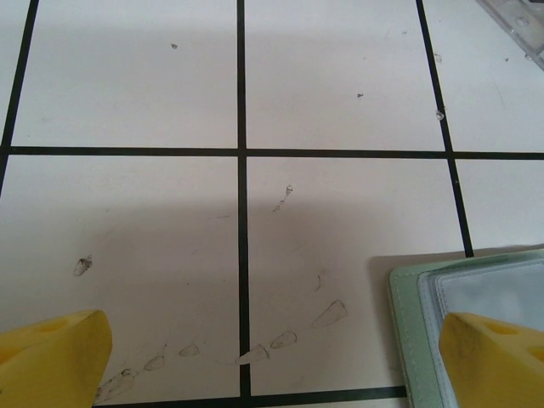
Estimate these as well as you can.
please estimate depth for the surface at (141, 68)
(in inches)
6.2 inches

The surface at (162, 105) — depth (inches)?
6.0 inches

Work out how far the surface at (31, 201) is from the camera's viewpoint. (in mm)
135 millimetres

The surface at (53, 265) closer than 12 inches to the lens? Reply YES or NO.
YES

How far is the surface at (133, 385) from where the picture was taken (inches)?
4.8 inches

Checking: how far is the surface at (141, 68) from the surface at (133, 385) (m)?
0.135 metres

